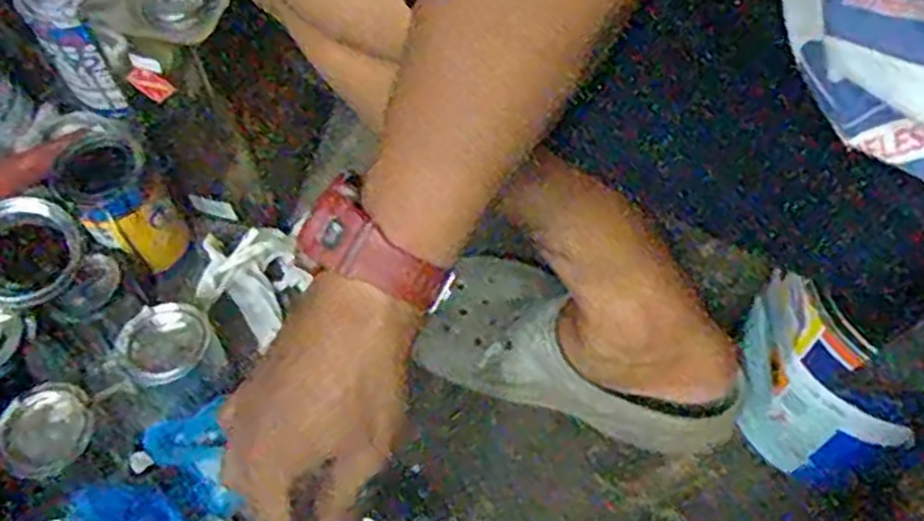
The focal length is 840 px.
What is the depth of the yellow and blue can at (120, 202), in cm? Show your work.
Opposite edges: (78, 142), (175, 263)
Physical size ≈ 13.5 cm
Size in pixels = √((175 − 78)² + (263 − 142)²) = 155 px
Depth = focal length × physical size ÷ size in pixels = 840 × 13.5 ÷ 155 = 73.2 cm
